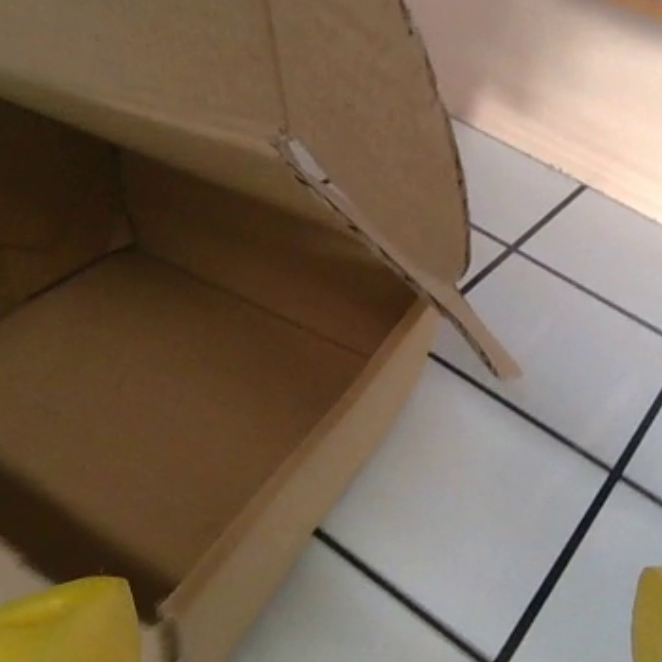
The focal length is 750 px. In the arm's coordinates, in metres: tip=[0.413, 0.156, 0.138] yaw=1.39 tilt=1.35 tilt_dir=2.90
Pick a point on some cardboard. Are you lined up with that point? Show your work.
Cardboard: at (135, 339)
Going straight down, the gripper lands: below the image
Error right in the image ≈ -0.066 m
Error up in the image ≈ 0.170 m
Image right, in the arm's axes = (cos(yaw), sin(yaw)) = (cos(1.39), sin(1.39)) = (0.180, 0.984)
Image up, in the arm's axes = (-sin(yaw), cos(yaw)) = (-0.984, 0.180)
Move = error right × image right + error up × image up = -0.066 × (0.180, 0.984) + 0.170 × (-0.984, 0.180) = (-0.179, -0.034) m
Target = tip + move = (0.413, 0.156) + (-0.179, -0.034) = (0.234, 0.122) m
Length of the move = √((-0.179)² + (-0.034)²) = 0.182 m
Lined up (within 0.02 m)? 0.182 ≥ 0.02, so no
